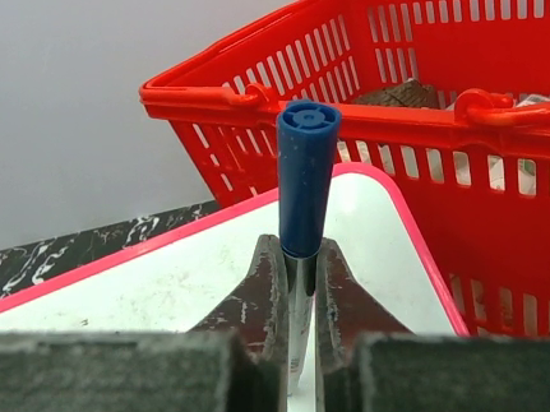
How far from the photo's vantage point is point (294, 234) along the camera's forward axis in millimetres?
117

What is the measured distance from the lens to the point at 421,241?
236mm

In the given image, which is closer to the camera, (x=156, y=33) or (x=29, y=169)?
(x=156, y=33)

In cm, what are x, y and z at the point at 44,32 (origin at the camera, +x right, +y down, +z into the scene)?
(-27.7, -20.9, 61.1)

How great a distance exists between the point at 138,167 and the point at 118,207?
0.256ft

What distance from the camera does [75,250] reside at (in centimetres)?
72.7

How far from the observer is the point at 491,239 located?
277mm

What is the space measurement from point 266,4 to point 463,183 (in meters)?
0.405

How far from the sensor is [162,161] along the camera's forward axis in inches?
27.77

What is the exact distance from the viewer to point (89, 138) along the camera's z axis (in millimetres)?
688

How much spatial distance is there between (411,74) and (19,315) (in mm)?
481

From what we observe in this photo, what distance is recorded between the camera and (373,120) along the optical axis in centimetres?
26.2

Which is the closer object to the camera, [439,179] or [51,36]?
[439,179]

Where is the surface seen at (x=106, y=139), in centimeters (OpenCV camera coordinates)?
(-22.6, -9.0, 68.9)

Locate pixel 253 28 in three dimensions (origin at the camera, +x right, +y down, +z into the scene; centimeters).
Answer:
(-2.1, -17.4, 48.7)

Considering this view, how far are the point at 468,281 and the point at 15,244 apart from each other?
2.321 ft

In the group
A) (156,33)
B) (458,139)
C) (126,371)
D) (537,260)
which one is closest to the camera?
(126,371)

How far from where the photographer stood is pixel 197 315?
0.214 meters

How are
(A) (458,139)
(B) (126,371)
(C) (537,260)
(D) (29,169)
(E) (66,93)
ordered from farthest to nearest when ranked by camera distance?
(D) (29,169), (E) (66,93), (C) (537,260), (A) (458,139), (B) (126,371)

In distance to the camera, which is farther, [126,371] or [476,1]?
[476,1]

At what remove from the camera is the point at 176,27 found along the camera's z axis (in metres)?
0.604

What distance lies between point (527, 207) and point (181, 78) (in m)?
0.302

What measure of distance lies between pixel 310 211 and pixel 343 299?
22 mm
